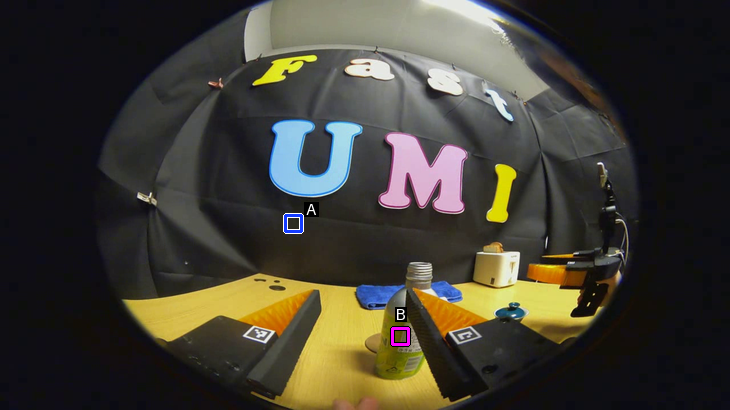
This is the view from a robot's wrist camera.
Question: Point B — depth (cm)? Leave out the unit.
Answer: 14.6

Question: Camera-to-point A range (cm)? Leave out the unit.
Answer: 59.9

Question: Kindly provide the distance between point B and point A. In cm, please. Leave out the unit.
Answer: 54.7

